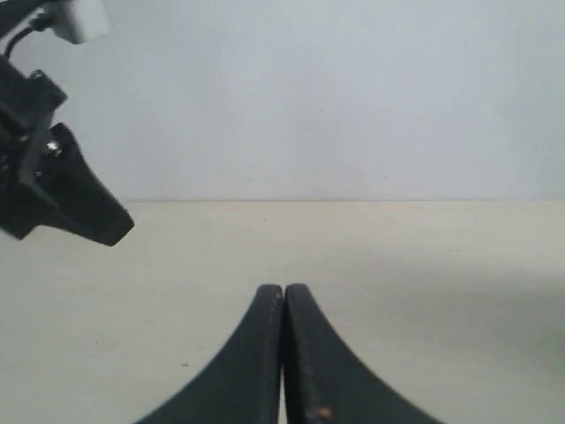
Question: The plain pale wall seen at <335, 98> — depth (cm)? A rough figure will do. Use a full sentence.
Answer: From where the picture was taken, the plain pale wall seen at <335, 98> is about 69 centimeters away.

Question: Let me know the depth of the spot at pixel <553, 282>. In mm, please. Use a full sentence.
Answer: The spot at pixel <553, 282> is at a depth of 505 millimeters.

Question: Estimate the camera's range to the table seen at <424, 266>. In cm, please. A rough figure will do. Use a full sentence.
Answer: In camera coordinates, the table seen at <424, 266> has a depth of 57 centimeters.

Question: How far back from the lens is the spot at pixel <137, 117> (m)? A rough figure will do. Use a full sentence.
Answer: The distance between the lens and the spot at pixel <137, 117> is 0.82 meters.

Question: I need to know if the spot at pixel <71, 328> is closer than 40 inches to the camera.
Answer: Yes.

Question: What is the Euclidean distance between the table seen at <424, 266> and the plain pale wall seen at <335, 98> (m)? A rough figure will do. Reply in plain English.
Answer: Straight-line distance, the table seen at <424, 266> to the plain pale wall seen at <335, 98>: 0.29 meters.

